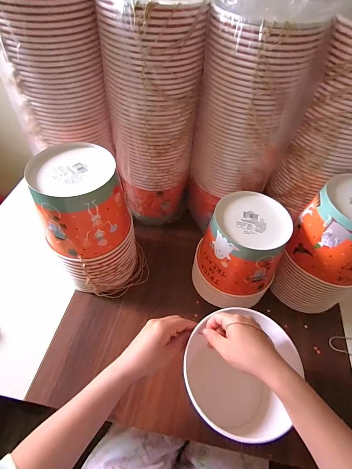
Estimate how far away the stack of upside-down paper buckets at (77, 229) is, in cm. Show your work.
Edges: (61, 144), (114, 296)
Physical size ≈ 30.6 cm
Apparent size = √((114 - 61)² + (296 - 144)²) = 161 px
Focal length ≈ 260 px
Distance = focal length × physical size / apparent size = 260 × 30.6 / 161 = 49.4 cm
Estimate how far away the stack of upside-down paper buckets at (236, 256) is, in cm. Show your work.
Edges: (263, 194), (216, 307)
Physical size ≈ 23.7 cm
Apparent size = √((263 - 216)² + (307 - 194)²) = 122 px
Distance = focal length × physical size / apparent size = 260 × 23.7 / 122 = 50.5 cm
